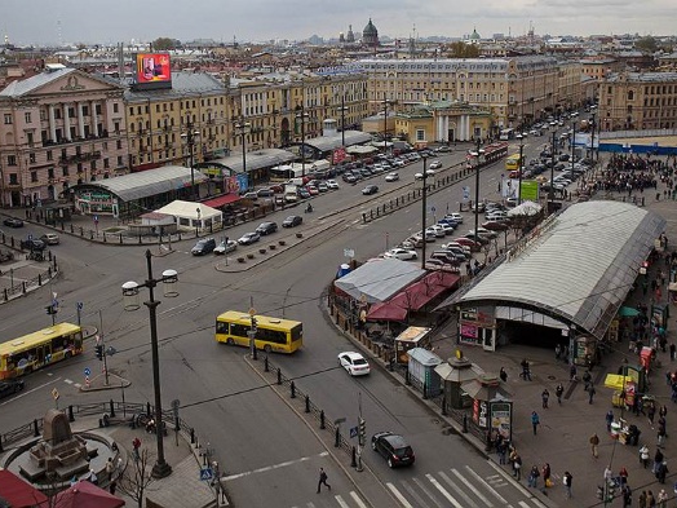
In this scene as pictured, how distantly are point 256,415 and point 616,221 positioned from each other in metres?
34.4

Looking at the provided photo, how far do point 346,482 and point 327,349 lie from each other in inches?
554

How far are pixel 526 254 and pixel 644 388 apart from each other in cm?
1331

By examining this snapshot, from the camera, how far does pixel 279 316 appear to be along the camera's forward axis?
164 ft

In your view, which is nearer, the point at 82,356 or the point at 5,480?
the point at 5,480

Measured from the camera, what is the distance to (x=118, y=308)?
51977mm

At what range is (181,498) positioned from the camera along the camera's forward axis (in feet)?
98.1

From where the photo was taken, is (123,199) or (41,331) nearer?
(41,331)

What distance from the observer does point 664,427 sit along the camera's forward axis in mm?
34648

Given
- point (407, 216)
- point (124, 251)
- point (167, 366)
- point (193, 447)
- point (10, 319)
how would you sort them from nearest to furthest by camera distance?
point (193, 447)
point (167, 366)
point (10, 319)
point (124, 251)
point (407, 216)

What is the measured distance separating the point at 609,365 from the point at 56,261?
40891mm

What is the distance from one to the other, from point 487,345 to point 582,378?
5.58 meters

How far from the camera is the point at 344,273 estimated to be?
5632 centimetres

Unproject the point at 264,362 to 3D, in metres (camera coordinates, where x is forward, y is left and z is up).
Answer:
(43.10, 3.85, -5.63)

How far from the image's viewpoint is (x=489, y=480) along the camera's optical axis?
104 ft

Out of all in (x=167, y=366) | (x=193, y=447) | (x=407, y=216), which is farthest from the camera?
(x=407, y=216)

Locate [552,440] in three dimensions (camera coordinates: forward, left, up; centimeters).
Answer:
(3462, -889, -773)

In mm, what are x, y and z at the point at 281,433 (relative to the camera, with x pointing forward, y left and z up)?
(35142, 2432, -7594)

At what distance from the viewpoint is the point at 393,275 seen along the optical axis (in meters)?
52.8

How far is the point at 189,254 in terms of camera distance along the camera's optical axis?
65678mm

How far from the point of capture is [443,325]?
48.9 meters

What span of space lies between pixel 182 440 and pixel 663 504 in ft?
61.1

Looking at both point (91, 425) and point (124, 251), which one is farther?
point (124, 251)
